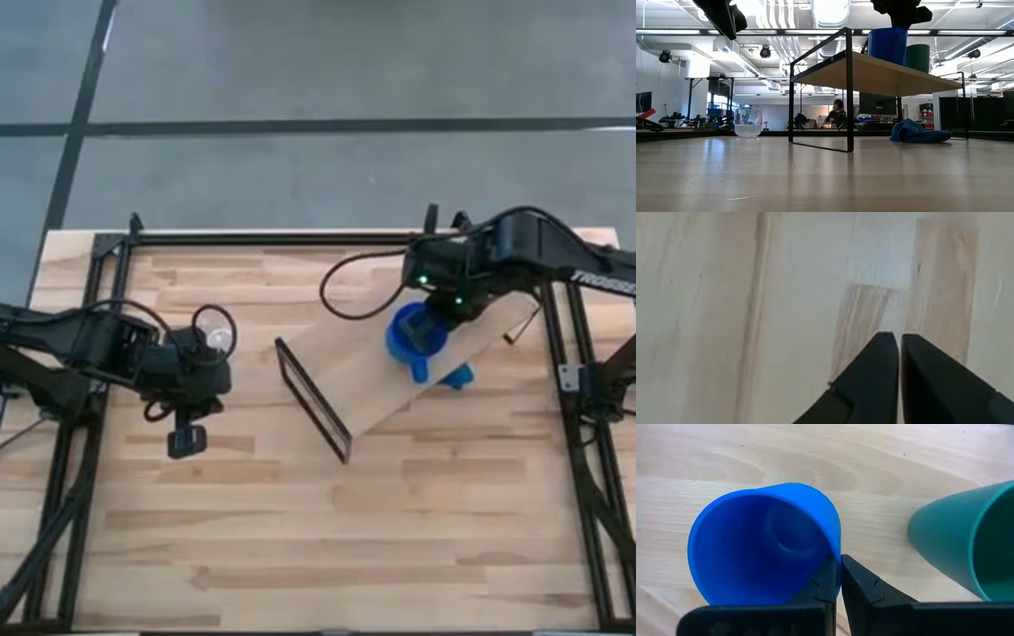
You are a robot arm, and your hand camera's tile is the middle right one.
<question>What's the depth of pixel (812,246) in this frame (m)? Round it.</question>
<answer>0.30</answer>
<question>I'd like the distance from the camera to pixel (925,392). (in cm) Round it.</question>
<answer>8</answer>
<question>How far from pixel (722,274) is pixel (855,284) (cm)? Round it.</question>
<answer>9</answer>
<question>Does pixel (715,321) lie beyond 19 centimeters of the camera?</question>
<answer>yes</answer>
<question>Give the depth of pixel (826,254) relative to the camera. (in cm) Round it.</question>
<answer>30</answer>
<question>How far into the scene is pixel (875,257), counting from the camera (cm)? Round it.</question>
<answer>30</answer>
